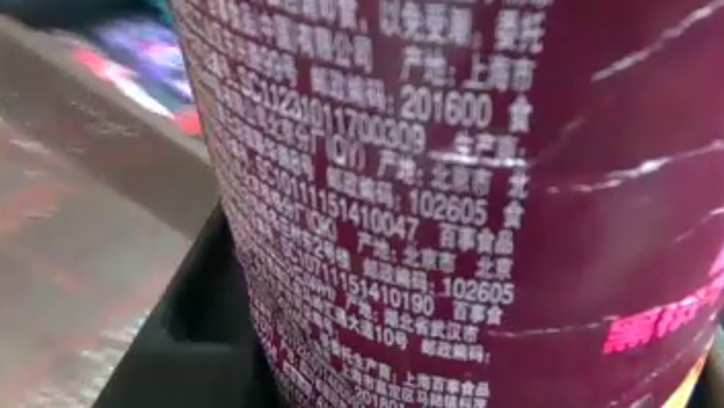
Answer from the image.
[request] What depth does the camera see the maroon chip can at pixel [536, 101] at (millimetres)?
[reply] ~46 mm
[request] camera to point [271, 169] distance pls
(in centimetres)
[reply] ~5.9 cm
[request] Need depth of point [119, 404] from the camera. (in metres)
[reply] ~0.080 m
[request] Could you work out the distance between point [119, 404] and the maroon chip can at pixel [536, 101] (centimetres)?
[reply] ~6.0 cm
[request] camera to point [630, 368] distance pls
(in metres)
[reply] ~0.066 m
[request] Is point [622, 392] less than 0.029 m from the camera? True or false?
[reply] False
